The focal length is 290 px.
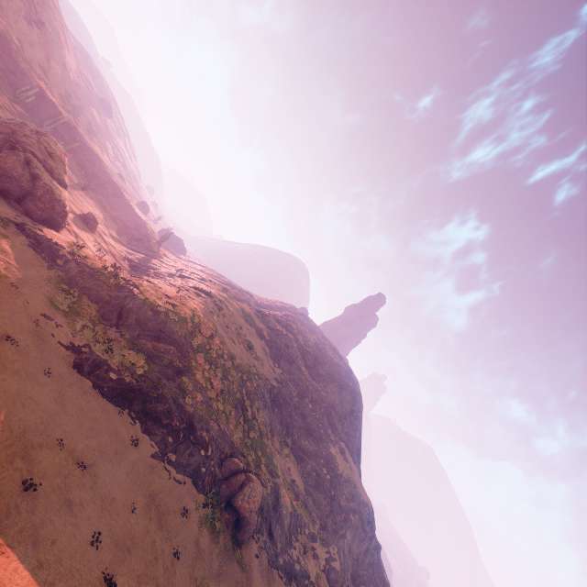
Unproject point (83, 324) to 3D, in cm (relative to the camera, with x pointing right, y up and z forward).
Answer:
(-1386, -203, 1941)

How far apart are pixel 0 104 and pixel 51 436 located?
160 ft

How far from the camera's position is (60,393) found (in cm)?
1545

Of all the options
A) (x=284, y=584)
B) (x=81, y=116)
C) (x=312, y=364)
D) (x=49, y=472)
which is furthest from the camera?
(x=81, y=116)

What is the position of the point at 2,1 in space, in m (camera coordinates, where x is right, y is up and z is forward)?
(-50.04, 50.20, 50.44)

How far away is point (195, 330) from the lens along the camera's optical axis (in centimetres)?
2911

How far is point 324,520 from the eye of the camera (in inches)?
1405

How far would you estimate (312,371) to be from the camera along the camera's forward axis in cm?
5609

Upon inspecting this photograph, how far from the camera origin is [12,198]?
22750 mm

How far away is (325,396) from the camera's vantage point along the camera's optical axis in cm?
5278

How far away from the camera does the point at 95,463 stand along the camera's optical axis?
1475 centimetres

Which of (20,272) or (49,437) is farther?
(20,272)

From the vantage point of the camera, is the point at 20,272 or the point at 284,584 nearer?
the point at 20,272

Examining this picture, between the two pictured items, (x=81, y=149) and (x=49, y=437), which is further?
(x=81, y=149)

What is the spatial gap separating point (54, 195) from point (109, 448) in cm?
2083

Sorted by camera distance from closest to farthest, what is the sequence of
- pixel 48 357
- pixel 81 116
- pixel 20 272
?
1. pixel 48 357
2. pixel 20 272
3. pixel 81 116

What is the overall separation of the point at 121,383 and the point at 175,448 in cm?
586

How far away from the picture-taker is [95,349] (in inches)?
754

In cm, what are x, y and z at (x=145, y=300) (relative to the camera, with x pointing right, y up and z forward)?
(-1277, -59, 2531)

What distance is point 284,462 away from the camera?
35.5 meters

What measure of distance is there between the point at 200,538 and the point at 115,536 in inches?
295

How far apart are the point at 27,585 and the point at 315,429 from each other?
40.0 metres

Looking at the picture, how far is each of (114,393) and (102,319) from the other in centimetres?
569
